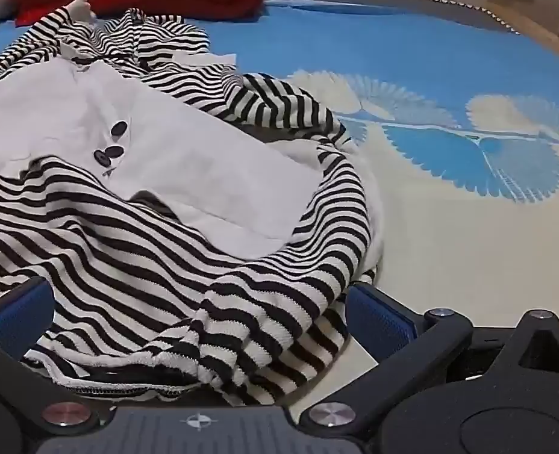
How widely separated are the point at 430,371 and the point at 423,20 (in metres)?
1.21

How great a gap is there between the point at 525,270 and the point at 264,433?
0.40m

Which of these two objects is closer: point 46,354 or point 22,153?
point 46,354

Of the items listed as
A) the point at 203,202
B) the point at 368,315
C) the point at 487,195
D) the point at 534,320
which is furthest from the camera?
the point at 487,195

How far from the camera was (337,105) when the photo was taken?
60.7cm

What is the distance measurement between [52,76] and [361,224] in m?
0.45

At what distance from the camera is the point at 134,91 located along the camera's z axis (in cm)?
49.1

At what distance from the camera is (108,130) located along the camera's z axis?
451 mm

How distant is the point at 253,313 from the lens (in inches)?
9.07

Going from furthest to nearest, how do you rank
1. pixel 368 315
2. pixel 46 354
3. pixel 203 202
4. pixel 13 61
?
pixel 13 61
pixel 203 202
pixel 46 354
pixel 368 315

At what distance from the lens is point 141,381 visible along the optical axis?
0.707 ft

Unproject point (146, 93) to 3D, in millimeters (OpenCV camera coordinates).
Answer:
(-150, -152, 483)

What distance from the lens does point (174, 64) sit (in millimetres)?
594

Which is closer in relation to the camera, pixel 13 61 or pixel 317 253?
pixel 317 253

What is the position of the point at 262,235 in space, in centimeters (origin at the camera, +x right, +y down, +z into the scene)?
(-1.4, 0.6, 36.3)

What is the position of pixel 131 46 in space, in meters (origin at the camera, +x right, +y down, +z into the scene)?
(-0.237, -0.297, 0.669)

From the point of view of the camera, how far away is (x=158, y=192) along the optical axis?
376mm

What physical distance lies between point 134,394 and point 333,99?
0.51 metres

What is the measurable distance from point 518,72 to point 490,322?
0.74 meters

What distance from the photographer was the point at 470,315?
0.33 m

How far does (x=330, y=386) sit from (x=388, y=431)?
0.721 ft

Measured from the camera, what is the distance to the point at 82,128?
0.43 m

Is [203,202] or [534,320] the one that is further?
[203,202]
